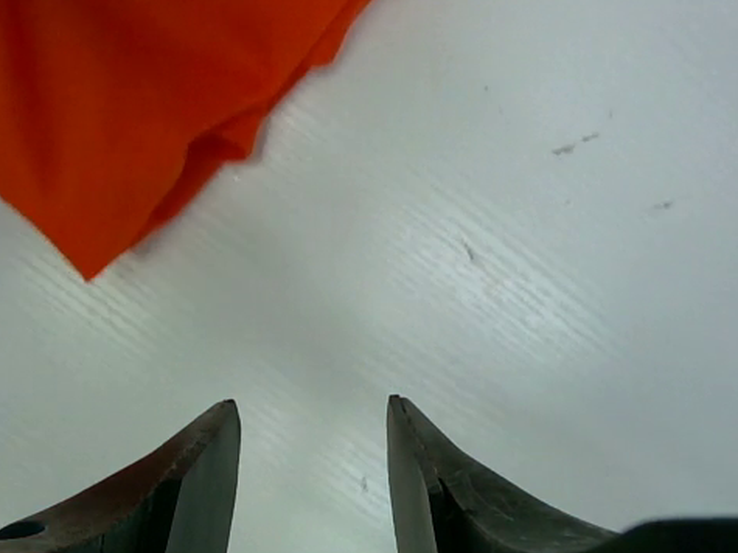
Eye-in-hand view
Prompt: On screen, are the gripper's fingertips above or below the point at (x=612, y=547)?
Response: above

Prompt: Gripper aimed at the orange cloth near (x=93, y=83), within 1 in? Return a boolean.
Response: false

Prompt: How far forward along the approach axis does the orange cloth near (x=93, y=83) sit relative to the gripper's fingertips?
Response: roughly 125 mm

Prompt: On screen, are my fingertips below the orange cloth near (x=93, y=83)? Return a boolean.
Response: true

